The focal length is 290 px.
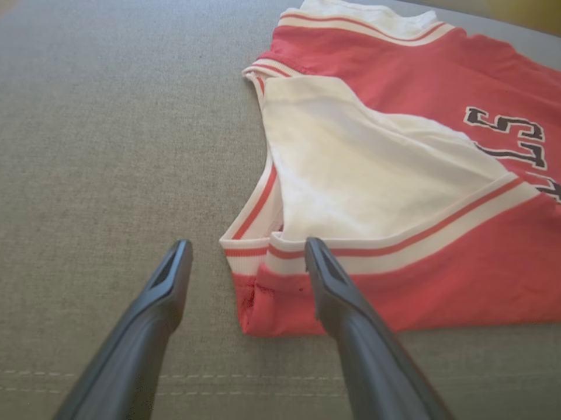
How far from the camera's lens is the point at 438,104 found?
221mm

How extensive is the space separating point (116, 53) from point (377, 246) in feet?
0.729

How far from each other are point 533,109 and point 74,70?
0.348 m

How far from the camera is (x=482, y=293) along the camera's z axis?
14.8 cm

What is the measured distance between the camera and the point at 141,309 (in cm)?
7.0

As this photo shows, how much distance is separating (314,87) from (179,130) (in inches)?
3.49

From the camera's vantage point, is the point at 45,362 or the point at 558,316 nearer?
the point at 45,362

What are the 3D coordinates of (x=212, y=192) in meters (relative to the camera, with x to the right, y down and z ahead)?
(-0.036, -0.010, 0.151)

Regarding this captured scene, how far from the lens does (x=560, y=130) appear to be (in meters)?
0.238

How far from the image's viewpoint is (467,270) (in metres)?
0.149

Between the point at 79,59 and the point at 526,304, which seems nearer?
the point at 526,304

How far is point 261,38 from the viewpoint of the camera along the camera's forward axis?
24.4 centimetres

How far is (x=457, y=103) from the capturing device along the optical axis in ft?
0.746

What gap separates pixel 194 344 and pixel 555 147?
0.278 m

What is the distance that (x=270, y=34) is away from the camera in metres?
0.251

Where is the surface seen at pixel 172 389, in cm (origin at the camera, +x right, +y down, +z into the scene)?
(-4.7, 7.8, 11.5)

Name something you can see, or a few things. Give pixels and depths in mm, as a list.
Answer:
- garment [457,279]: 146 mm
